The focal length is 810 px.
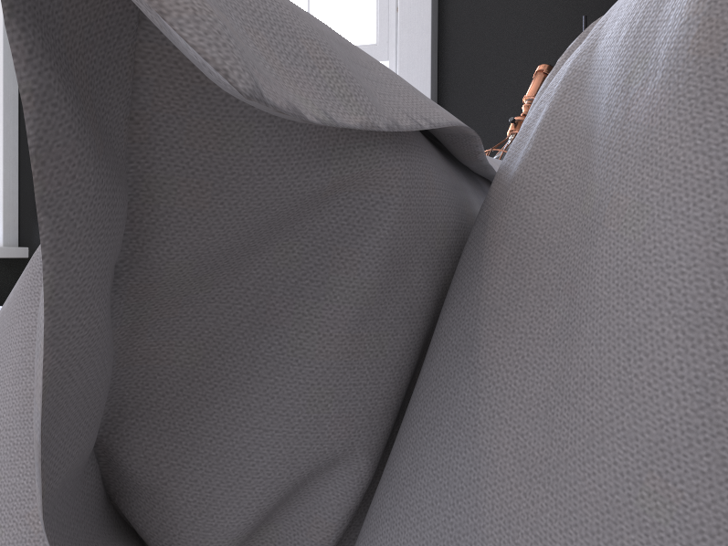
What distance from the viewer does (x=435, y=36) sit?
4.22 m

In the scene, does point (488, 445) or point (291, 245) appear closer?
point (488, 445)

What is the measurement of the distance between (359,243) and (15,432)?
21 centimetres

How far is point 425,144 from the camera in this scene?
36 cm

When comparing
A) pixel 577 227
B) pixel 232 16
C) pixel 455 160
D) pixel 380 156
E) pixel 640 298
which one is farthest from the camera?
pixel 455 160

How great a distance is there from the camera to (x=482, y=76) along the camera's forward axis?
4.20 m

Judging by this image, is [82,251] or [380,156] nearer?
[82,251]

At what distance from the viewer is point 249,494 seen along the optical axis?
0.33m

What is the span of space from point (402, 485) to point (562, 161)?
144mm

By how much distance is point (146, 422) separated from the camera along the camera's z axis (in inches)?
13.1

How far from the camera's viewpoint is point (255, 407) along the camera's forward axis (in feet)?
1.07

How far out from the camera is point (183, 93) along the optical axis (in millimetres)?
257

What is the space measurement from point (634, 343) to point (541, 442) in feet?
0.17

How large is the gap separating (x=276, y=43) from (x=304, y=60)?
0.04 feet

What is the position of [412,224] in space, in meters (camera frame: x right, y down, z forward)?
(0.02, -0.02, 0.34)

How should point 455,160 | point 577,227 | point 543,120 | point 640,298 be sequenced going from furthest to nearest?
1. point 455,160
2. point 543,120
3. point 577,227
4. point 640,298

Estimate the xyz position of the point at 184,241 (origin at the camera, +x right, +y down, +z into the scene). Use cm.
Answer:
(-6, -1, 29)

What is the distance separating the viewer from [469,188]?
46 centimetres

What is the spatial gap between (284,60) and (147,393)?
166 mm

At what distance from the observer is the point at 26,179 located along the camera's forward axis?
17.0 feet

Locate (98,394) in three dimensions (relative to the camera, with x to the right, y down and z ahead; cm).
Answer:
(-9, 4, 28)

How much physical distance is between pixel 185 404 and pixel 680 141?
211mm

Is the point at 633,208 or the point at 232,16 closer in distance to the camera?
the point at 232,16
